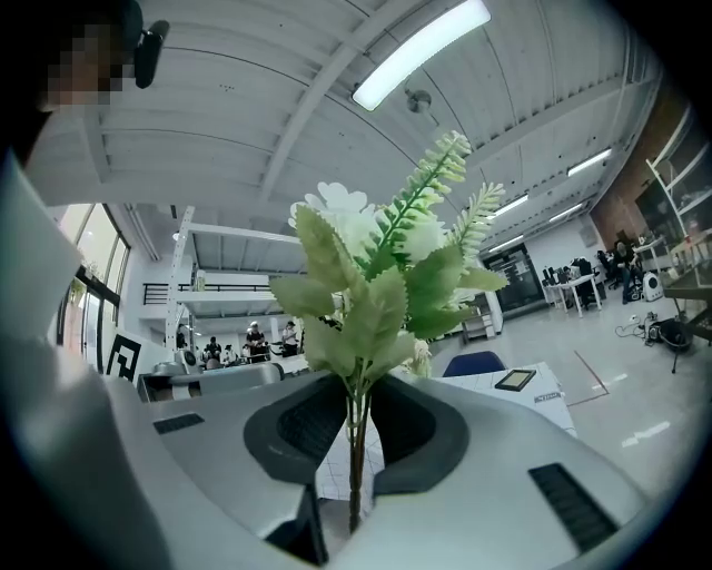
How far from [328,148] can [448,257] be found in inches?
79.91

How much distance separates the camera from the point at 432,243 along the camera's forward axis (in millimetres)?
94

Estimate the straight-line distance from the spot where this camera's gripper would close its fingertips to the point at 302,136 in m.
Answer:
1.98

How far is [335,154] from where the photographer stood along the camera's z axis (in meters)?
1.55

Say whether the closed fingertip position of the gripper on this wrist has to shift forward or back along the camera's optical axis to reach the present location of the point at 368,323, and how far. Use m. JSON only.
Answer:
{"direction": "back", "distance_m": 0.028}

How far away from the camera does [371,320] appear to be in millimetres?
79

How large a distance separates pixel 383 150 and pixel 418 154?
1.569 feet

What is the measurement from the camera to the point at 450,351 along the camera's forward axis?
399.7 centimetres

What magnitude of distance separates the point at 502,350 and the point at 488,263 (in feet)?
10.07

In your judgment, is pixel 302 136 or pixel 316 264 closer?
pixel 316 264

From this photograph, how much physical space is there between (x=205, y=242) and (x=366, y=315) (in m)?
1.36

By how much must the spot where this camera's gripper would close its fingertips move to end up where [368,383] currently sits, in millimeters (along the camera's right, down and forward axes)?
(12, 2, -20)

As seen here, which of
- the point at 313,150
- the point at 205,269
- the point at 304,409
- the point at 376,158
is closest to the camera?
the point at 304,409

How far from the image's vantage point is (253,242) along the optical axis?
3.509 ft

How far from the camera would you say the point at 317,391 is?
0.07 m

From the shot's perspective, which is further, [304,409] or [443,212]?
[443,212]

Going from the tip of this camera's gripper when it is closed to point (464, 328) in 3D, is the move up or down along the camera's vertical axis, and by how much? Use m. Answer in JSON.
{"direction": "down", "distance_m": 1.248}

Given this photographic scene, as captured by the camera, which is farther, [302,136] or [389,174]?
[389,174]

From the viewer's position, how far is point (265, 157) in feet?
4.41

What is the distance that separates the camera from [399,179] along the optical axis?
209.1cm

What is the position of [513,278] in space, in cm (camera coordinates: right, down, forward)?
(493.1, -21.5, 427.3)

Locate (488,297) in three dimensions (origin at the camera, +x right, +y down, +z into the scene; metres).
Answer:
(3.663, 0.347, 4.069)

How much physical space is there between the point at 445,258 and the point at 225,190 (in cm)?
242.1

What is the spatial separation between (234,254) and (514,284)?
21.995 ft

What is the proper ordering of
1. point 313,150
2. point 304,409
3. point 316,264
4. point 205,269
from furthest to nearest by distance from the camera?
point 313,150, point 205,269, point 316,264, point 304,409

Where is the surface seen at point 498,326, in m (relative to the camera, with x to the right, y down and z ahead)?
(3.953, 1.171, 3.894)

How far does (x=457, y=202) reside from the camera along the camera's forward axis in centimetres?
265.5
